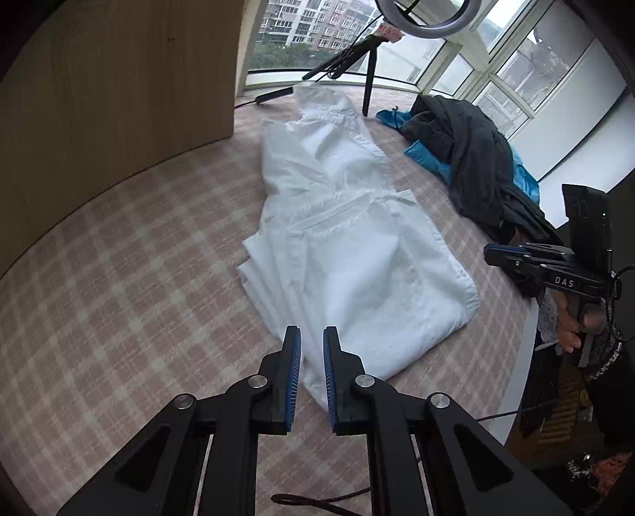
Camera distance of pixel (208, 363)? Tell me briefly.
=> The camera sees pixel (208, 363) at a depth of 0.177 meters.
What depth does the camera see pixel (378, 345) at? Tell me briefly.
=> The range from the camera to pixel (378, 345) is 0.206 meters.
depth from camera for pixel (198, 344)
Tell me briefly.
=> From the viewpoint of this photo, pixel (198, 344) is 0.181 meters away.
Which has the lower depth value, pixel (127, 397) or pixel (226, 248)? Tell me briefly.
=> Between pixel (127, 397) and pixel (226, 248), the one that comes first in depth is pixel (127, 397).
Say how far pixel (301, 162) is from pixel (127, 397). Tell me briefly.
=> The straight-line distance between pixel (301, 162) and pixel (127, 397) is 0.296 meters.
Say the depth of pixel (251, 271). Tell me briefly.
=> From where the picture was taken, pixel (251, 271) is about 0.210 meters away.
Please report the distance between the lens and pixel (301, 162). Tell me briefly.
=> The z-distance from the camera to pixel (301, 162) is 0.258 meters.
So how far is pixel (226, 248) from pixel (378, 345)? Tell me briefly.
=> The distance separating pixel (226, 248) and pixel (378, 345) is roughly 0.168 meters.
